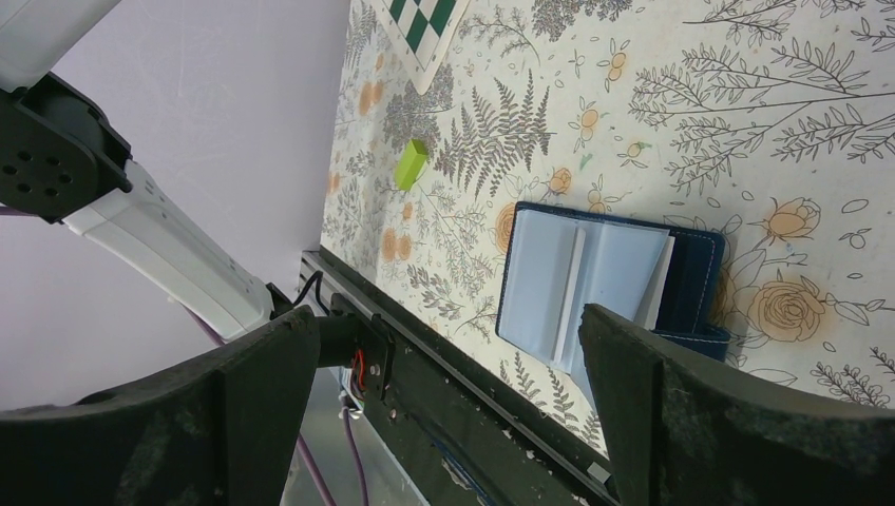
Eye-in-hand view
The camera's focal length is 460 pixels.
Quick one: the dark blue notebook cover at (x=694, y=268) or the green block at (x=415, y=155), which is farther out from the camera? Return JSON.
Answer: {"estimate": "green block"}
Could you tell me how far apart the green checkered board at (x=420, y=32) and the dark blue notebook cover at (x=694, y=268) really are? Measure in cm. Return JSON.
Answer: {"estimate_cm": 39.6}
